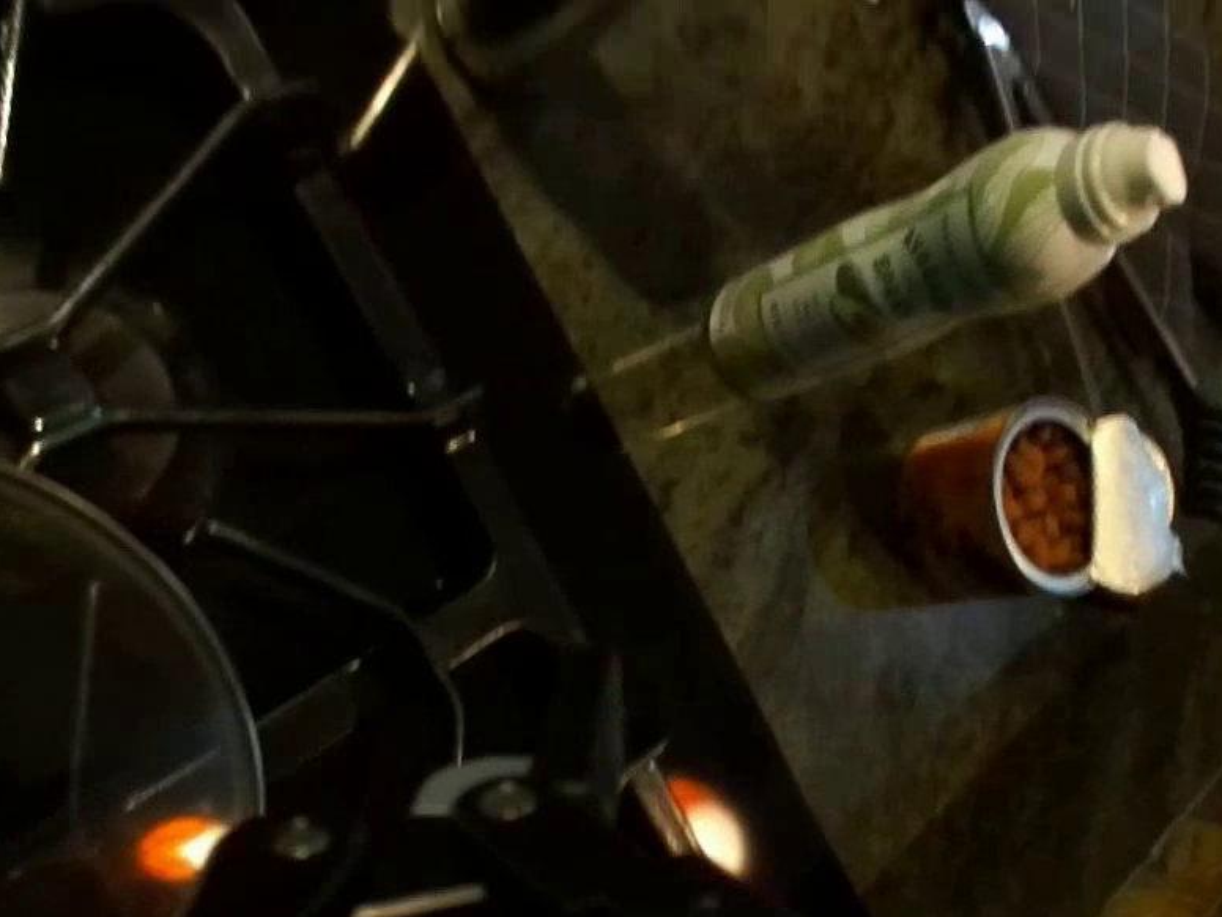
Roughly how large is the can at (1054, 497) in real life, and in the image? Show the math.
Physical size ≈ 13.5 cm
Edges: (899, 497), (1173, 497)
Size in the image = 1173 − 899 = 274 px
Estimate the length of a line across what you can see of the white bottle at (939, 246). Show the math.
Physical size ≈ 4.6 cm
Edges: (913, 196), (976, 316)
Size in the image = √((976 − 913)² + (316 − 196)²) = 136 px
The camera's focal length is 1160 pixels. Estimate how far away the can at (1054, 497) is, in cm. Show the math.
Depth = focal length × physical size ÷ size in the image = 1160 × 13.5 ÷ 274 = 57.2 cm
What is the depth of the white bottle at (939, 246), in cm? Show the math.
Depth = focal length × physical size ÷ size in the image = 1160 × 4.6 ÷ 136 = 39.2 cm
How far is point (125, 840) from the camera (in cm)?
29.8
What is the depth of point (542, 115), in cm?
46.0
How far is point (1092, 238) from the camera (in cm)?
35.0
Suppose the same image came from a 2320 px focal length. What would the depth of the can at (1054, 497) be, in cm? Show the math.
Depth = focal length × physical size ÷ size in the image = 2320 × 13.5 ÷ 274 = 114.3 cm
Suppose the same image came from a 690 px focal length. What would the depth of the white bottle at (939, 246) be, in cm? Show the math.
Depth = focal length × physical size ÷ size in the image = 690 × 4.6 ÷ 136 = 23.3 cm
